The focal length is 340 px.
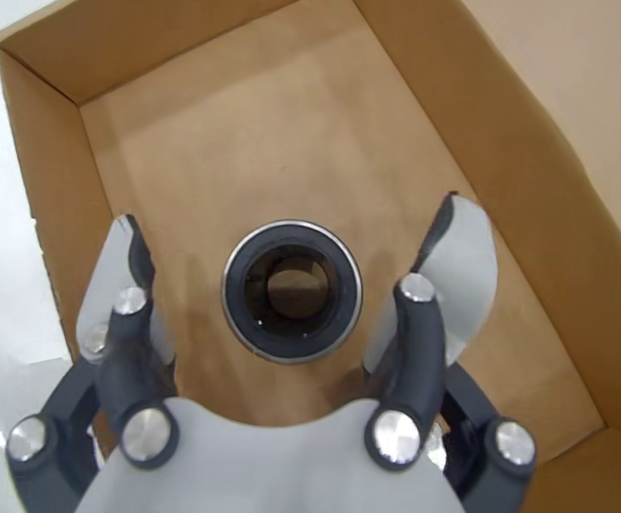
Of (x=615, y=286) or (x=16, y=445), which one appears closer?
(x=16, y=445)

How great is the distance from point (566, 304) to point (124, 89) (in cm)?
28.8

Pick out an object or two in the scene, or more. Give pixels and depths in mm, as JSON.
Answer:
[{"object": "bearing", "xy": [292, 293], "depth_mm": 188}]

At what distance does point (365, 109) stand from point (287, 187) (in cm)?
6.9

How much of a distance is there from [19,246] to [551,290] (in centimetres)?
31.3

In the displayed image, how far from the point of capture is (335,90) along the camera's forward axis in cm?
19.7

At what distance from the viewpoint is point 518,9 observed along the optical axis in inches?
5.52

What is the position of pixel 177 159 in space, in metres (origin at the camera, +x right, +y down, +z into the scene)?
(-0.085, -0.060, 0.198)

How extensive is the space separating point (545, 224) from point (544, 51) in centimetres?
7.8

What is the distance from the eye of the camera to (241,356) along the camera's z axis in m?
0.189

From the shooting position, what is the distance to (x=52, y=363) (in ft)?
0.637

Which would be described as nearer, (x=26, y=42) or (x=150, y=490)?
(x=150, y=490)

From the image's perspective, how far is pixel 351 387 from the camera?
0.613 ft

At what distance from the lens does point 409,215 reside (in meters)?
0.191

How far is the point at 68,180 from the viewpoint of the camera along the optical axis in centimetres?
16.4

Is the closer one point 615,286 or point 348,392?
point 615,286

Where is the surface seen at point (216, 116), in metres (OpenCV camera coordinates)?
(-0.061, -0.089, 0.199)

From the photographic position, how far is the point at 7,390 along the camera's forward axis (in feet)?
0.636
